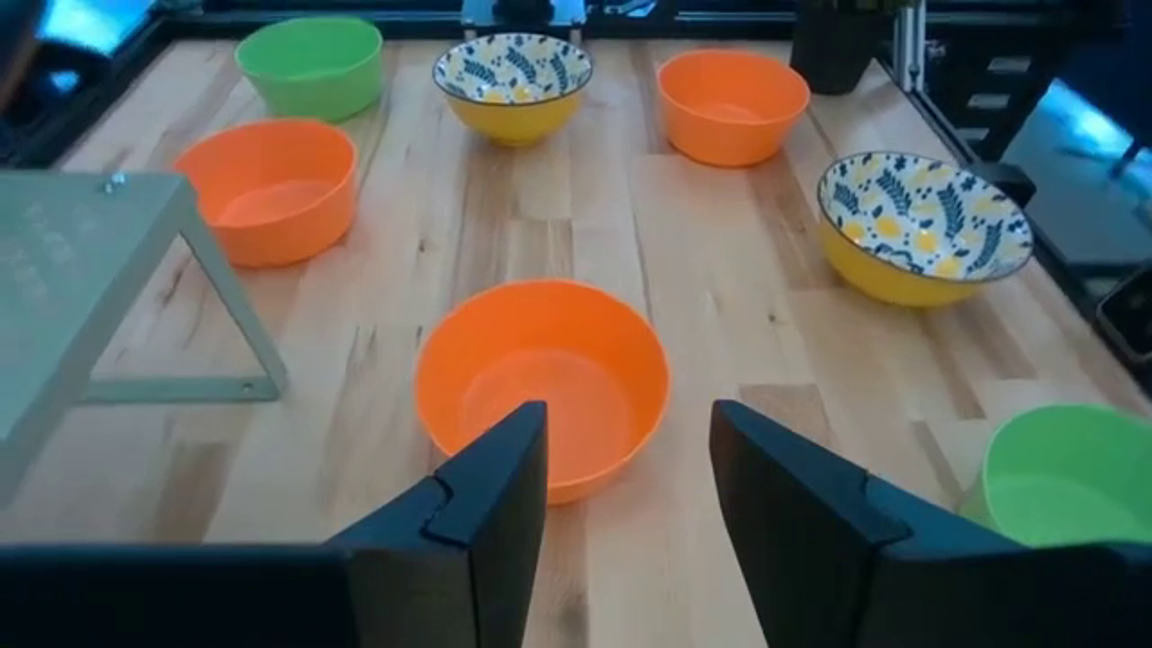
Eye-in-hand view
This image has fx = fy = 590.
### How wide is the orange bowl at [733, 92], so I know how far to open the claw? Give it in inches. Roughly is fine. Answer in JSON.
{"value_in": 4}

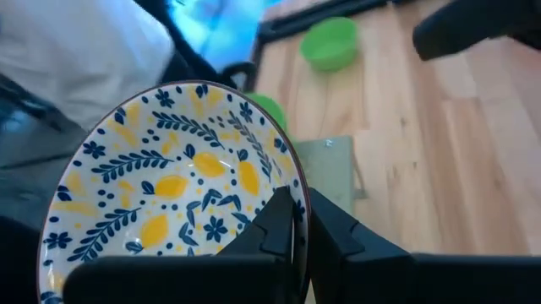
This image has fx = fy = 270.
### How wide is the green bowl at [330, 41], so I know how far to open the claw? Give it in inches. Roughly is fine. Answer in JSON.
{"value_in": 5}

